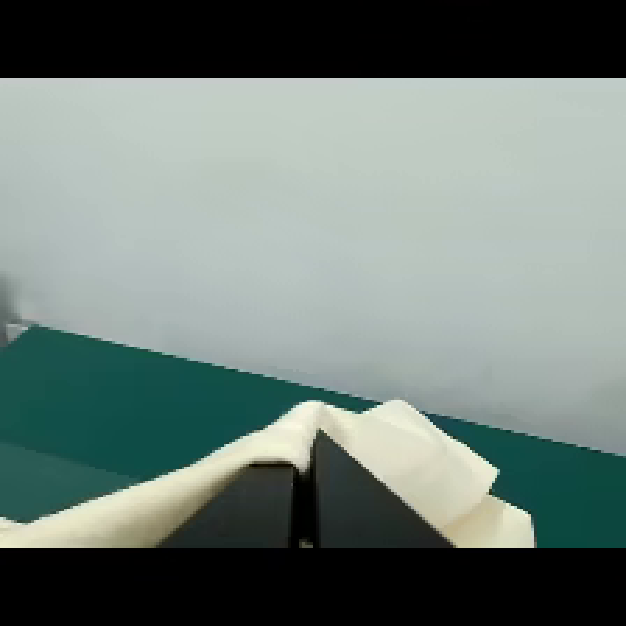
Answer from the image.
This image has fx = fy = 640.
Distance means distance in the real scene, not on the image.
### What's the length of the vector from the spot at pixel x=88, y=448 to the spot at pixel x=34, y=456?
3.4 inches

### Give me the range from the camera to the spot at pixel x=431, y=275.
38.2 inches

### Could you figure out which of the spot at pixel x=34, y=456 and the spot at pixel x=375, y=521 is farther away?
the spot at pixel x=34, y=456

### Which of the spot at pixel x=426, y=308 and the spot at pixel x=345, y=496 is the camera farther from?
the spot at pixel x=426, y=308

